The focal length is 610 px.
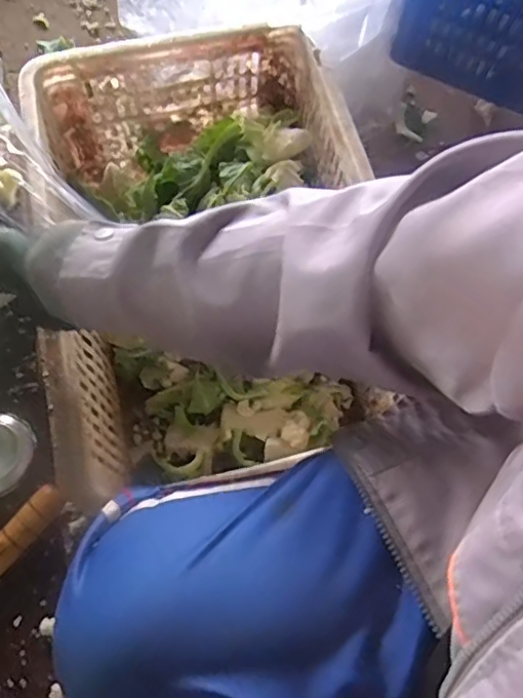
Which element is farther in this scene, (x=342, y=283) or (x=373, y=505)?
(x=373, y=505)

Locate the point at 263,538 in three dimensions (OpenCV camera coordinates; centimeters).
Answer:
(0.0, 11.8, 39.8)

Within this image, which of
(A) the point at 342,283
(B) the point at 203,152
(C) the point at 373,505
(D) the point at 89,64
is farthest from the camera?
(B) the point at 203,152

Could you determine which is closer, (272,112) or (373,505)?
(373,505)

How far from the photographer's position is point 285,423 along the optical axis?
0.762 metres

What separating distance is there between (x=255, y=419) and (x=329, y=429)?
3.67 inches

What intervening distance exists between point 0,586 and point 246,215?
345 millimetres

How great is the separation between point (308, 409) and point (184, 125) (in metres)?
0.422

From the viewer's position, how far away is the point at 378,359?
14.27 inches

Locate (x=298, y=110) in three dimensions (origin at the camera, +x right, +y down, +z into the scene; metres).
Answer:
(0.049, -0.328, 0.800)

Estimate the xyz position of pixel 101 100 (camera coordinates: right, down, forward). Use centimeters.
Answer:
(-20.6, -32.0, 74.0)

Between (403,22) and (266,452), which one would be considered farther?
(403,22)

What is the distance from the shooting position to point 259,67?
76.2 centimetres

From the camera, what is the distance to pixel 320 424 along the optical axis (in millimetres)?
766

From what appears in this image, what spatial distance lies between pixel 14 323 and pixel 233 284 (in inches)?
9.74

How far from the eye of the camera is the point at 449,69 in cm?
89.7

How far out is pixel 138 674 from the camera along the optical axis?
0.368 metres

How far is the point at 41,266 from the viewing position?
484 millimetres

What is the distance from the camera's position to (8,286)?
556 millimetres

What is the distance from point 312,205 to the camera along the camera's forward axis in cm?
37.8

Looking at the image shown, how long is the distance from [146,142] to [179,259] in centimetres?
44.3

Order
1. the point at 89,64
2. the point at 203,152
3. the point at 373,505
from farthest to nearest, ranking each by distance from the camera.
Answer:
the point at 203,152
the point at 89,64
the point at 373,505

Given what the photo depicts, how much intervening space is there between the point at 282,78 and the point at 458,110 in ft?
1.462
